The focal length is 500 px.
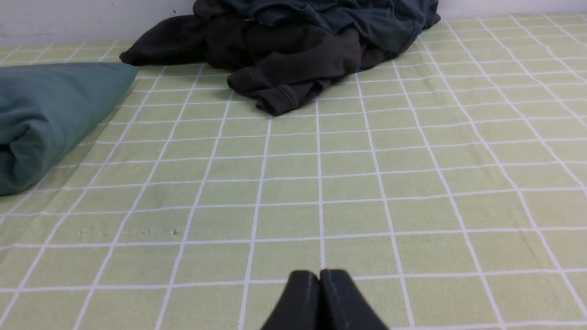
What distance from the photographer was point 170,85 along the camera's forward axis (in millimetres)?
576

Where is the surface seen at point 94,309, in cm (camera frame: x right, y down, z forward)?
(-11.9, 8.7, 30.1)

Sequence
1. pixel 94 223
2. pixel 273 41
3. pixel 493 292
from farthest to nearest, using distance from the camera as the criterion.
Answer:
1. pixel 273 41
2. pixel 94 223
3. pixel 493 292

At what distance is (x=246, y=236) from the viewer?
0.347m

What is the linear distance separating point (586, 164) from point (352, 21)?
0.917ft

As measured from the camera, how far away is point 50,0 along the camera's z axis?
0.702 m

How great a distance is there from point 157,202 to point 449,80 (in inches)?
13.06

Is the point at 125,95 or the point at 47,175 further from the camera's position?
the point at 125,95

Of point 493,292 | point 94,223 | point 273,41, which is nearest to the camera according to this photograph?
point 493,292

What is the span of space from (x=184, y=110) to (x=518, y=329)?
37.4cm

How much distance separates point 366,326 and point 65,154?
42.9 cm

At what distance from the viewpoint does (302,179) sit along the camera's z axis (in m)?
0.403

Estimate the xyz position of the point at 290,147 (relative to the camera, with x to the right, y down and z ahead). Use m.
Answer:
(-0.003, -0.016, 0.443)

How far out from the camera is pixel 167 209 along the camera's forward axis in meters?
0.379

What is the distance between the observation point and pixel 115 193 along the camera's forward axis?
0.401m

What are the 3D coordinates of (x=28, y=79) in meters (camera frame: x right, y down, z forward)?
(-0.233, -0.075, 0.449)

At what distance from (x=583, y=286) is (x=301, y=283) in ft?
0.813

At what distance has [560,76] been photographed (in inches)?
20.15

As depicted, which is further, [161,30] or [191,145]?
[161,30]

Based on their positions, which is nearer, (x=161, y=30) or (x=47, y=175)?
(x=47, y=175)

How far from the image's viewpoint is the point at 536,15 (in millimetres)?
668

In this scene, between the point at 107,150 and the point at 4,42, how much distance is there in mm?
412

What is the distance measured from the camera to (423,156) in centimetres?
41.6
